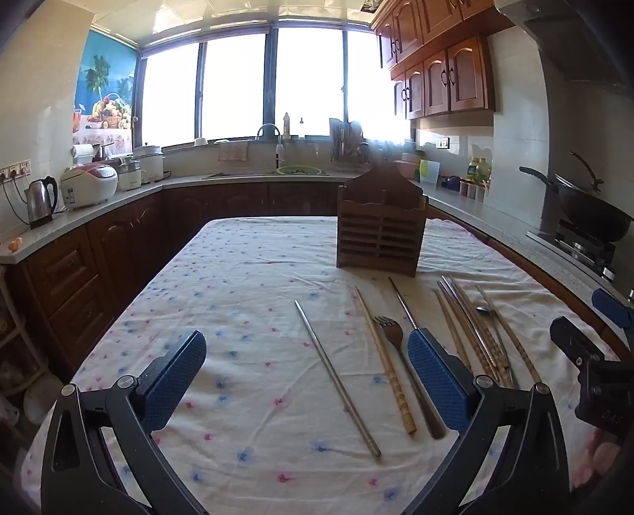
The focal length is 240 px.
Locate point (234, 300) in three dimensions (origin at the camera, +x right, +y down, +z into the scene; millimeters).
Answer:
(-95, 54, 318)

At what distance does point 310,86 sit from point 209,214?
1.416 meters

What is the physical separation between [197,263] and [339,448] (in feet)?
1.252

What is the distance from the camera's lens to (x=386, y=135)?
188.4 centimetres

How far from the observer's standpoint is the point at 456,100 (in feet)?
2.907

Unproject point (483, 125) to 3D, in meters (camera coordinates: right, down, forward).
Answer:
(1.052, -0.794, 0.992)

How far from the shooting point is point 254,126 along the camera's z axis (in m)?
1.878

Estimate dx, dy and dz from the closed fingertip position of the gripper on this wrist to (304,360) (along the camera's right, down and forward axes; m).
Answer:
(0.000, 0.064, 0.097)

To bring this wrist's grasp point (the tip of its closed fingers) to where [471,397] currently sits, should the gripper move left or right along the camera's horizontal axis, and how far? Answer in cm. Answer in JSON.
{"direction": "right", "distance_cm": 5.2}

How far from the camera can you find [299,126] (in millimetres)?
1812

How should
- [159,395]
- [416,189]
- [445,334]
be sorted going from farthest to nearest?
[416,189] > [445,334] > [159,395]

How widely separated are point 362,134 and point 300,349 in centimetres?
178.6

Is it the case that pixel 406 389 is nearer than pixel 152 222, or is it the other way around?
pixel 406 389

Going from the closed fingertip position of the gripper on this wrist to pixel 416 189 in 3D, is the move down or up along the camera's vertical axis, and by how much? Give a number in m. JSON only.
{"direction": "up", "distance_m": 0.160}

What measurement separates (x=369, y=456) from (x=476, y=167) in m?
1.501

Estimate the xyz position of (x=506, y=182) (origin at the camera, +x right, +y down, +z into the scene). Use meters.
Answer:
(0.846, -0.329, 0.728)

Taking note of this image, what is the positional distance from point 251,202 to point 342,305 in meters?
1.233

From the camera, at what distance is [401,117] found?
61.93 inches

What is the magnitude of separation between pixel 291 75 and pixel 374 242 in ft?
6.763

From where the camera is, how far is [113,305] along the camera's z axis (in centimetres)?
88.7

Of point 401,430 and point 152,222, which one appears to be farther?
point 152,222

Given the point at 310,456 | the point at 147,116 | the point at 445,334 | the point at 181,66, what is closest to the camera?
the point at 310,456

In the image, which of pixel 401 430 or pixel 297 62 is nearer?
pixel 401 430

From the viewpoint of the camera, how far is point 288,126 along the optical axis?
171.6 centimetres

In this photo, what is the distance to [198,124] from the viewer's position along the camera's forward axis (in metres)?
1.803

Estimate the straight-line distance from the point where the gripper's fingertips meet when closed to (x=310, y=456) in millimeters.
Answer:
107

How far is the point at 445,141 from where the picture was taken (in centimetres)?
145.6
